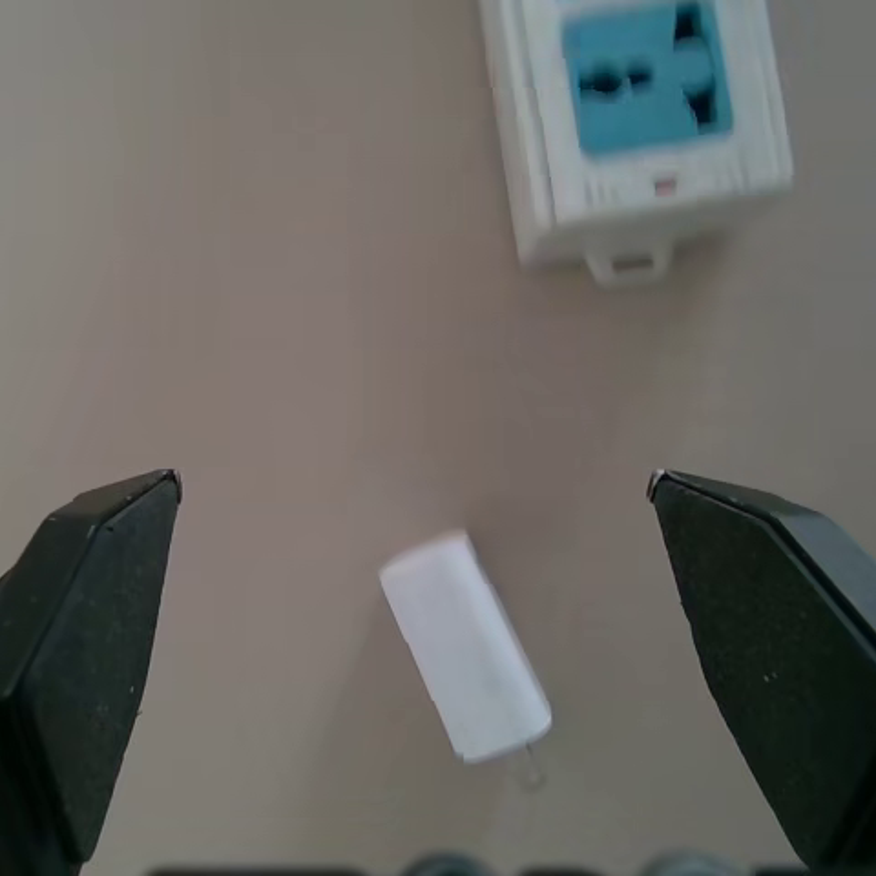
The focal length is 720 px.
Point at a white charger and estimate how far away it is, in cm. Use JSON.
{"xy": [641, 108], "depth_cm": 15.7}
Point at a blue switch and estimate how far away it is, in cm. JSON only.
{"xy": [648, 73], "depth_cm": 15.8}
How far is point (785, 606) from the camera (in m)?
0.07
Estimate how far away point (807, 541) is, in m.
0.07
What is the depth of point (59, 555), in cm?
7.1
